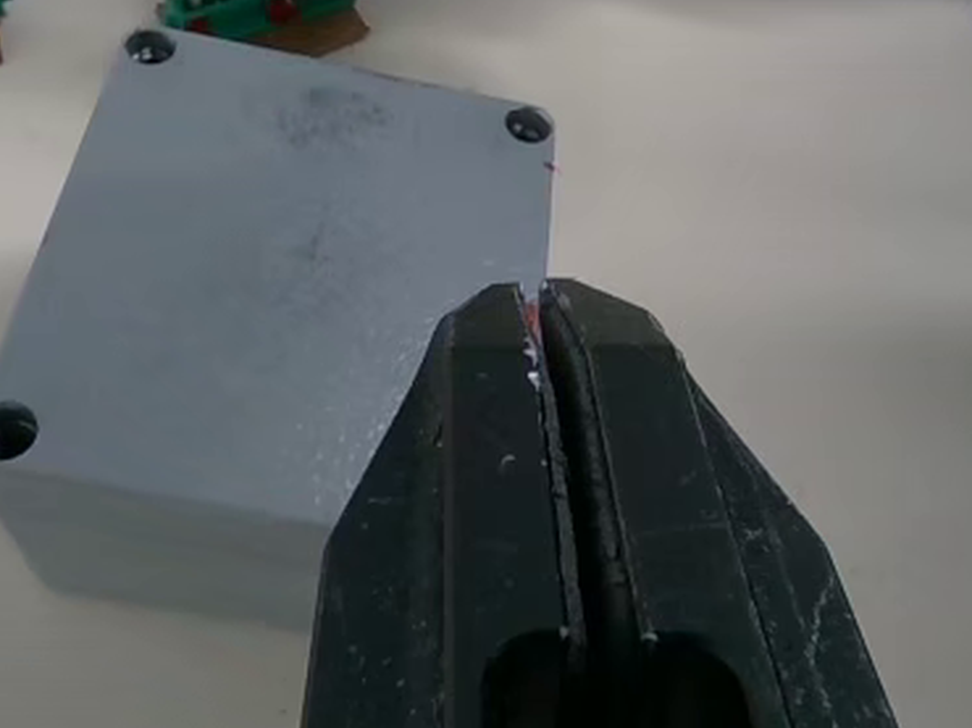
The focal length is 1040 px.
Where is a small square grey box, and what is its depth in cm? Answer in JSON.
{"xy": [271, 222], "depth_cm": 14.5}
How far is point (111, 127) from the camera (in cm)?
15.1
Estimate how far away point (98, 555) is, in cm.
14.1
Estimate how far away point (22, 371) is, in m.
0.127
